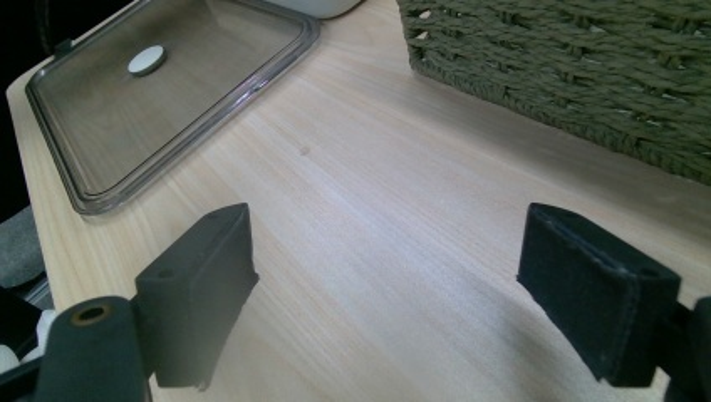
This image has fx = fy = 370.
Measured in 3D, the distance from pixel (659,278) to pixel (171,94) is thirty-one centimetres.
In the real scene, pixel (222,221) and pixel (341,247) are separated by eight centimetres, point to point.
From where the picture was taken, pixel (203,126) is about twenty-three centimetres away.
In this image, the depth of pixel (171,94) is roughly twenty-eight centimetres.
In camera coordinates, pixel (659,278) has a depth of six centimetres.
